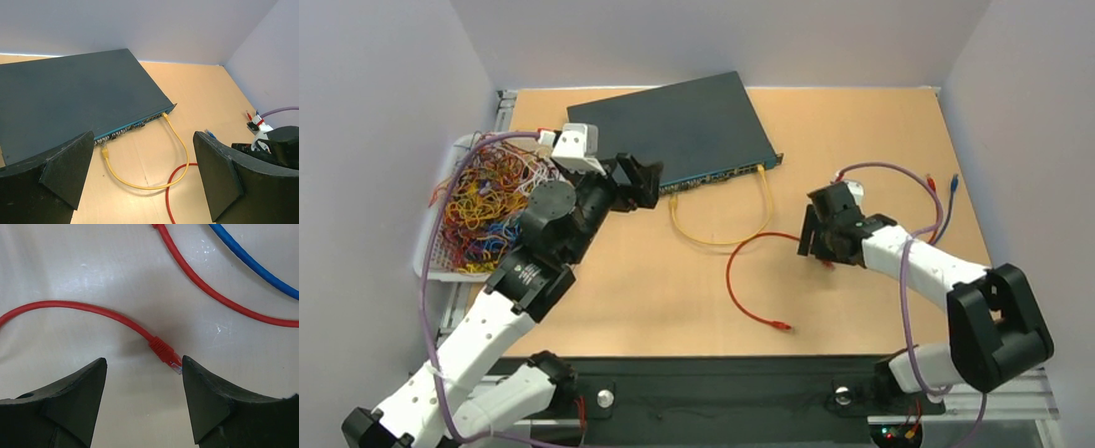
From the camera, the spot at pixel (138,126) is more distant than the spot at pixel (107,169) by seventy-six millimetres.
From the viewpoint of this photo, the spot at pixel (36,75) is four hundred sixty-nine millimetres away.
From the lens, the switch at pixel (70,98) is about four hundred sixty-five millimetres away.
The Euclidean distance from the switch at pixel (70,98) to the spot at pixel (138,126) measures one hundred ninety-four millimetres.
